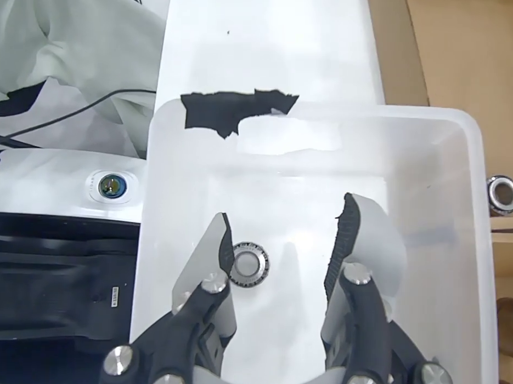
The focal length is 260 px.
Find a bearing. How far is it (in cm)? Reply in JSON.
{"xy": [248, 264], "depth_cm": 22.1}
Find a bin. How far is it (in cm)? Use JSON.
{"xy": [475, 155], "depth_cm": 15.0}
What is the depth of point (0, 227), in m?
0.498
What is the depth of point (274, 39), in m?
0.269
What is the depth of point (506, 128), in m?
0.253
